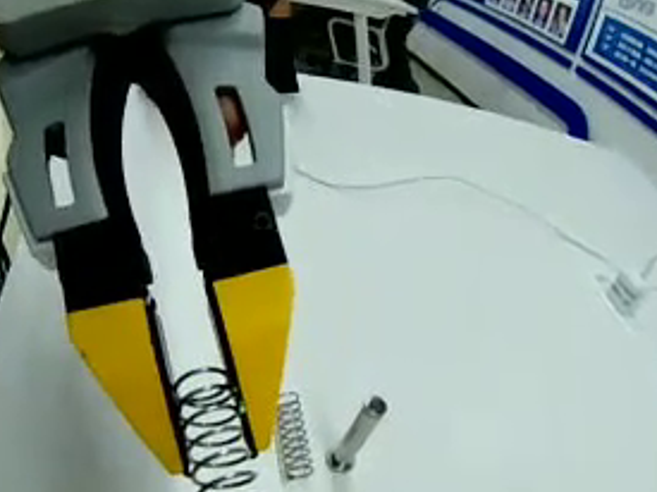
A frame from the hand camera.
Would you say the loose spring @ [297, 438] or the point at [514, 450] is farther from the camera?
point at [514, 450]

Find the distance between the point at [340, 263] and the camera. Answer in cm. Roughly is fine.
41

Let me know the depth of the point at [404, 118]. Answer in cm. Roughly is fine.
75

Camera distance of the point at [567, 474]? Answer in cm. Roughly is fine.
30

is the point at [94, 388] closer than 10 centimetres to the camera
No

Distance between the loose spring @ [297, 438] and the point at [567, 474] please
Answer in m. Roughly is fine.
0.20

